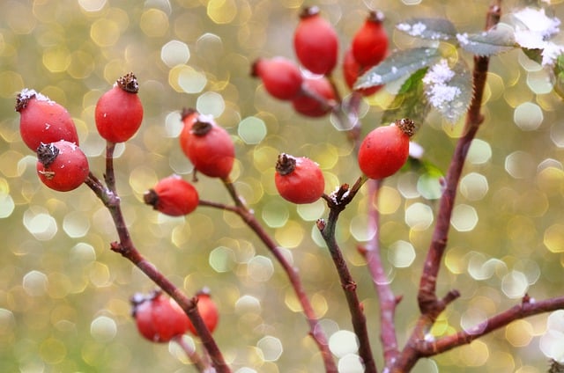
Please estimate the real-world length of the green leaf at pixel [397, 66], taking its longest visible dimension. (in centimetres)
about 3cm
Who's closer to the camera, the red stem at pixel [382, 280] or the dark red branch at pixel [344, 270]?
the dark red branch
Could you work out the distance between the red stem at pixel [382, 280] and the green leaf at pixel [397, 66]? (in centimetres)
about 8cm
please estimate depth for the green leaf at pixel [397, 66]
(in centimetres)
about 29cm
